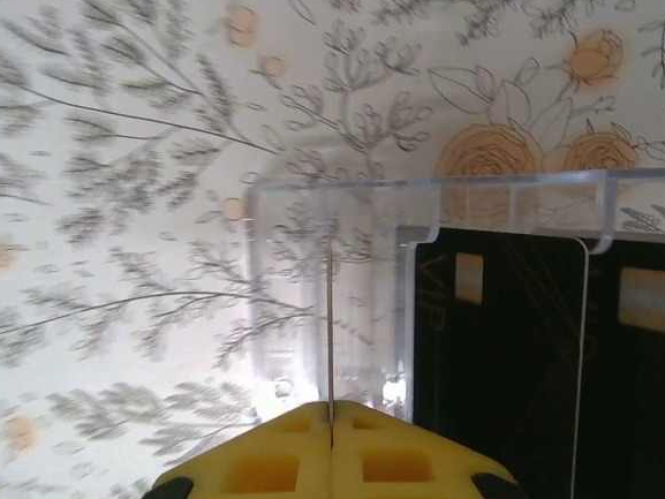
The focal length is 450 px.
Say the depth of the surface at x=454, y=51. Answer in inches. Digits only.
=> 6.5
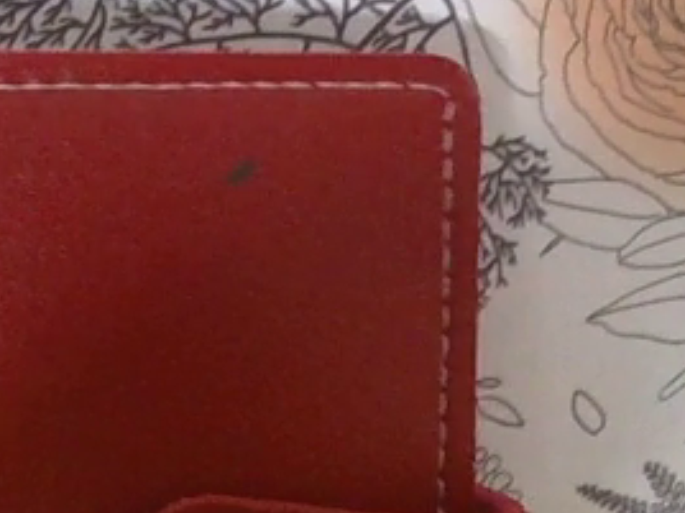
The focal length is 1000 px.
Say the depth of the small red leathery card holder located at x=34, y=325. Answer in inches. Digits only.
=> 3.4
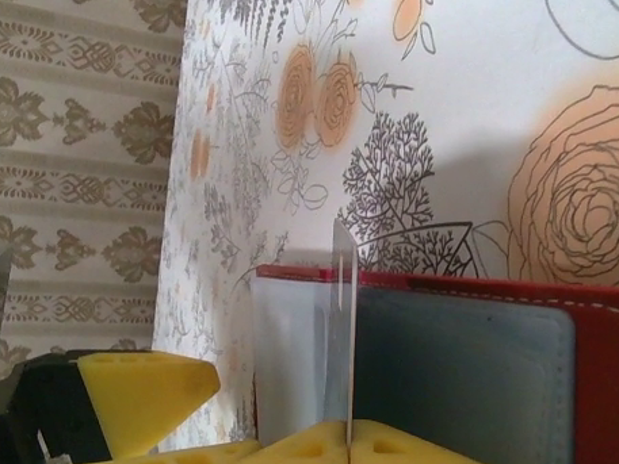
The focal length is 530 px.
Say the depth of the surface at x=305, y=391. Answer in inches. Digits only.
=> 5.5
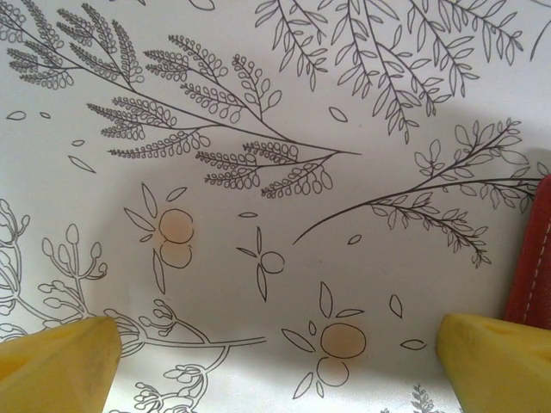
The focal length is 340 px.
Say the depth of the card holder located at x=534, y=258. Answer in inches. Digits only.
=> 3.3
